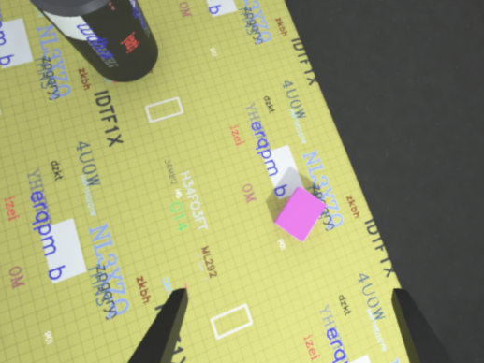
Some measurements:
Is 60 cm more than the distance from the fingertips to the can? yes
Along the viewing direction, how far away is the block, in cm? 31.9
What distance is the spot at pixel <100, 288> from the robot's fingertips, in cm? 24.6
Lateral shift needed to align the end effector with the block, in cm? Positive means right. +1.2
